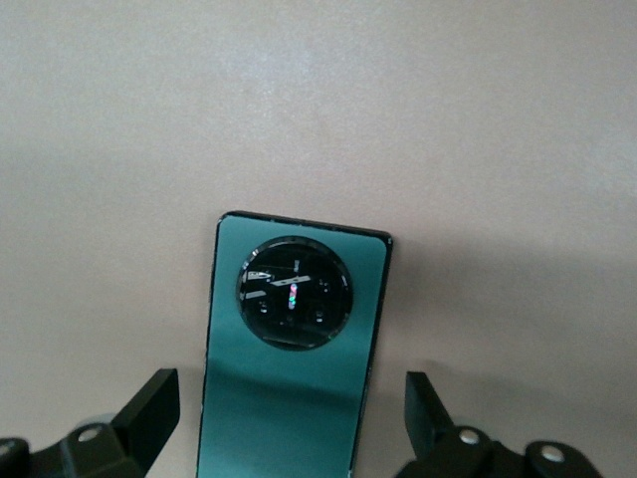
Q: Let me know the depth of the point at (209, 129).
A: The point at (209, 129) sits about 16.2cm away.
Q: Where in the image do you see a long dark-green phone, and how far from the camera (in centimetres)?
A: (289, 348), 16.1cm
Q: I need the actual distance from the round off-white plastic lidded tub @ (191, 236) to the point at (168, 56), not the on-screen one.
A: I can't spot any round off-white plastic lidded tub.
